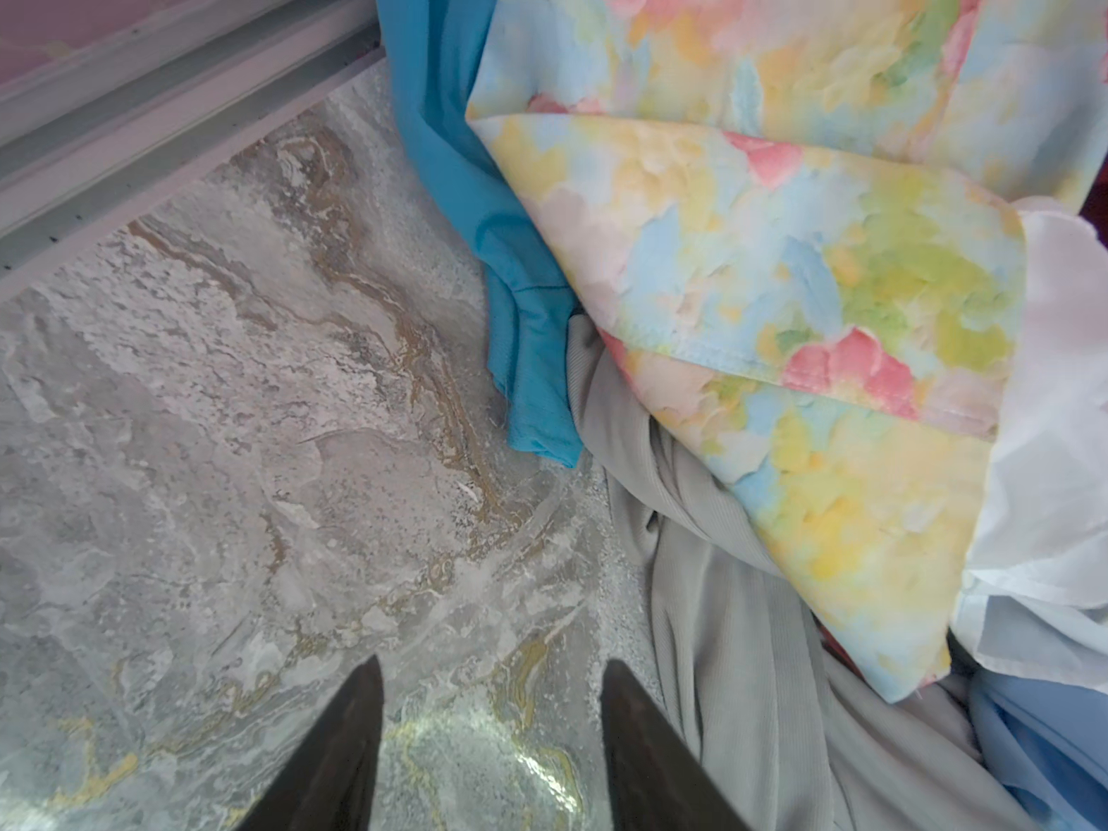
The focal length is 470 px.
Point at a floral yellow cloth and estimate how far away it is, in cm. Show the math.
Position in the image: (762, 163)
Edges: (520, 198), (1012, 351)
Apparent span = sqrt((1012 - 520)**2 + (351 - 198)**2) = 515 px
Actual span ~ 14.8 cm
Depth = focal length * actual span / apparent span = 470 * 14.8 / 515 = 13.5 cm
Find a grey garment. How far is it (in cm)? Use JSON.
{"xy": [829, 765], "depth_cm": 18.1}
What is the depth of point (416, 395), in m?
0.17
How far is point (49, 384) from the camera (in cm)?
12.6
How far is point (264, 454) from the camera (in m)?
0.15
